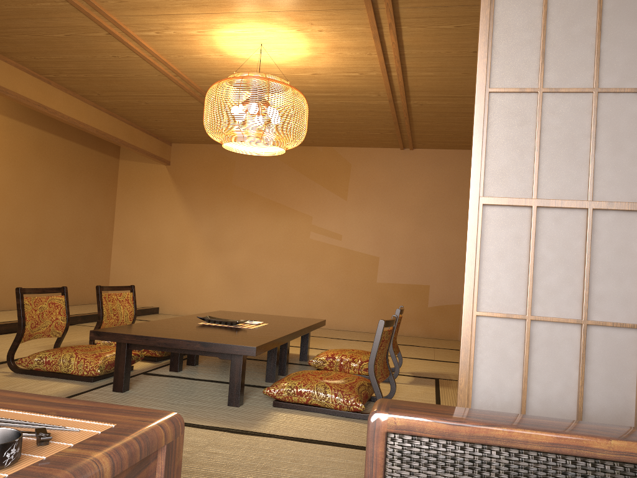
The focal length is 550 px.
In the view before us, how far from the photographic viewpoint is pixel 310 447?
8.07ft

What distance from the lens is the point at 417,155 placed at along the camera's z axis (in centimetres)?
738

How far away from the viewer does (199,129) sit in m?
7.16

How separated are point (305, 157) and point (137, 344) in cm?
491

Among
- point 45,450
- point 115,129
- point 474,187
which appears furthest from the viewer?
point 115,129

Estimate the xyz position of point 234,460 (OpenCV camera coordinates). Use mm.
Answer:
(-339, 849, 2221)

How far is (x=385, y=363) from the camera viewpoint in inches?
127

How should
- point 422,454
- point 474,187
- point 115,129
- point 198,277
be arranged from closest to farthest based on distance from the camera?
point 422,454
point 474,187
point 115,129
point 198,277

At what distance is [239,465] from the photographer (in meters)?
2.17

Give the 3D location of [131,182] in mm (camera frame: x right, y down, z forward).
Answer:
(-2783, -1002, 8211)

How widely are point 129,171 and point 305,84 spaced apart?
13.5ft

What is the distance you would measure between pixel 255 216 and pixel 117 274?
2.29 meters

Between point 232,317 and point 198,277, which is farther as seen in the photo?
point 198,277

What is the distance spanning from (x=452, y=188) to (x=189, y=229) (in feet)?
12.3

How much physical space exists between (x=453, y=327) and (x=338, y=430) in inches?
186

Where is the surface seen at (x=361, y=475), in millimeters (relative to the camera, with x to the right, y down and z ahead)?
(169, 881, 2153)

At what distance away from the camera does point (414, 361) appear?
202 inches

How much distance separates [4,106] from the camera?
6.03 m

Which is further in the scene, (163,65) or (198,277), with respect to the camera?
(198,277)

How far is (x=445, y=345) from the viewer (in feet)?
21.4

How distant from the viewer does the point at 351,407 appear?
2964 millimetres

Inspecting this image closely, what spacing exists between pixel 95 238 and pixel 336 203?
3.45 m

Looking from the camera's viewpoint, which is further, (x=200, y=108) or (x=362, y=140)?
(x=362, y=140)
